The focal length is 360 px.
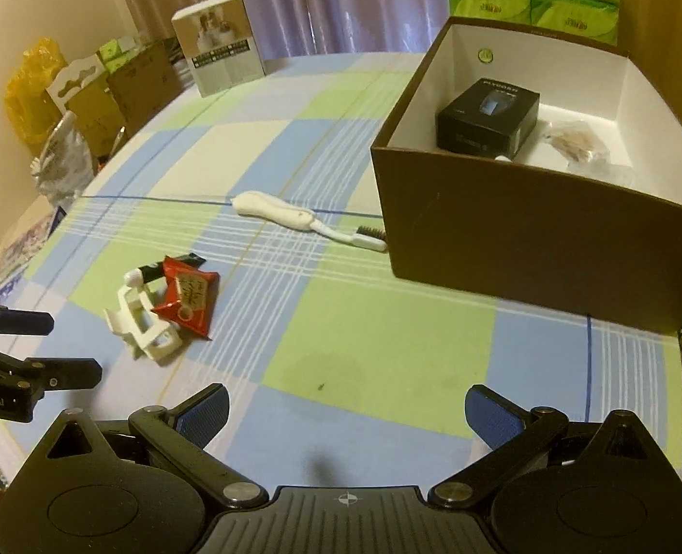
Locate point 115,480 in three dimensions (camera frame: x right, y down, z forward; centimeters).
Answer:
(-4.3, 3.7, 5.0)

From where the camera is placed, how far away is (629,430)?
63 millimetres

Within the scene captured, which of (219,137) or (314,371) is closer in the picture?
(314,371)

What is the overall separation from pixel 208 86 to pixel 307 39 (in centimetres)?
96.3

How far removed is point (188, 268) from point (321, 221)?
12.8 cm

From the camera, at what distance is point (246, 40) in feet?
1.804

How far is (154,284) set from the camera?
1.082ft

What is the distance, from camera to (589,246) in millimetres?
178

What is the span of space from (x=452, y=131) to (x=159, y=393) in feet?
1.199

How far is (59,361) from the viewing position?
0.156 m

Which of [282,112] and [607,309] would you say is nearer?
[607,309]

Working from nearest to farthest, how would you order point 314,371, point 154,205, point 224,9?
1. point 314,371
2. point 154,205
3. point 224,9

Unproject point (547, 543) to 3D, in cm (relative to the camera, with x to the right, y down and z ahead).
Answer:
(3.1, 4.0, 3.7)

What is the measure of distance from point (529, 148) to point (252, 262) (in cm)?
32.1

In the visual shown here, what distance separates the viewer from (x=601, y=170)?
0.913ft

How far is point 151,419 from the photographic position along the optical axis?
8.0 cm

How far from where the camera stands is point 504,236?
0.663ft

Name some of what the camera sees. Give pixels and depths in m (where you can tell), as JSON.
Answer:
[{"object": "black carton", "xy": [488, 118], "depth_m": 0.320}, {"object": "brown open box", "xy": [517, 252], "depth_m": 0.208}, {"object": "red snack packet", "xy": [185, 298], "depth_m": 0.274}, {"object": "white toothbrush", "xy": [299, 220], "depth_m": 0.329}, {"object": "clear bag", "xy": [576, 142]}, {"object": "tall printed carton", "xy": [222, 53], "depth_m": 0.557}]
